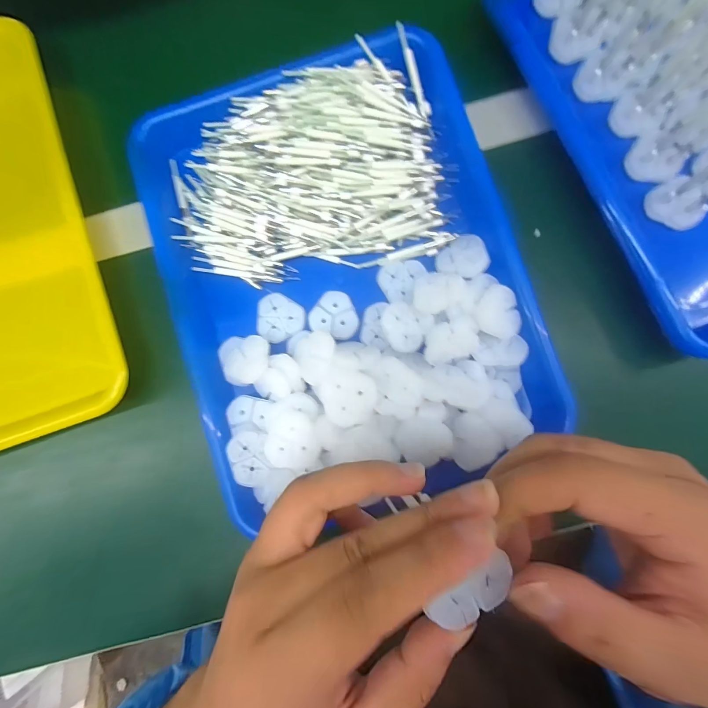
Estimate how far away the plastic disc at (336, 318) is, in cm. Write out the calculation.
Edge pixels: (308, 318), (359, 318)
Actual size ≈ 3.9 cm
Size in the image = 359 - 308 = 51 px
Focal length ≈ 350 px
Depth = focal length × actual size / size in the image = 350 × 3.9 / 51 = 26.8 cm
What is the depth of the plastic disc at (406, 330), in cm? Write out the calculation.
Edge pixels: (381, 317), (424, 339)
Actual size ≈ 3.6 cm
Size in the image = √((424 - 381)² + (339 - 317)²) = 48 px
Depth = focal length × actual size / size in the image = 350 × 3.6 / 48 = 26.2 cm
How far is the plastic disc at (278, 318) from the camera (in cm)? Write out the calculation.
Edge pixels: (277, 293), (277, 343)
Actual size ≈ 3.9 cm
Size in the image = 343 - 293 = 50 px
Depth = focal length × actual size / size in the image = 350 × 3.9 / 50 = 27.3 cm
